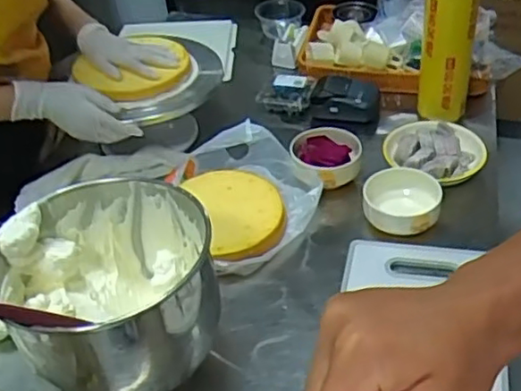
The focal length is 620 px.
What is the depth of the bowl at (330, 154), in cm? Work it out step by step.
Opposite edges: (289, 150), (362, 150)
True span ~ 12.3 cm
Apparent span = 362 - 289 = 73 px
Distance from the camera = focal length * true span / apparent span = 620 * 12.3 / 73 = 104.5 cm
